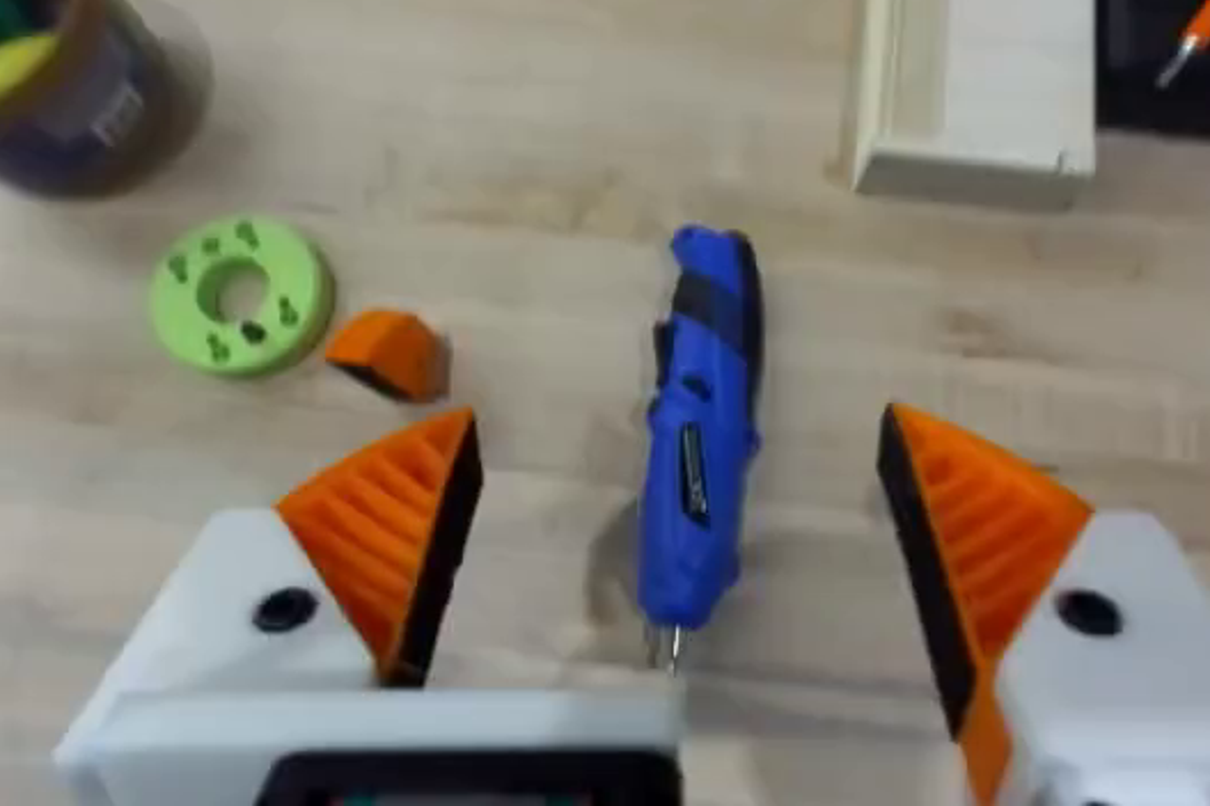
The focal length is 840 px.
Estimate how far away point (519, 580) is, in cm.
42.2
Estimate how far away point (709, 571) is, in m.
0.38
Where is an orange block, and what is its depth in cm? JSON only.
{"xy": [388, 349], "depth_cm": 37.9}
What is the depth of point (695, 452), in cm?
39.3
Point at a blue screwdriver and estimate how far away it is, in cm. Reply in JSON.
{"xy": [709, 335], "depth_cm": 41.2}
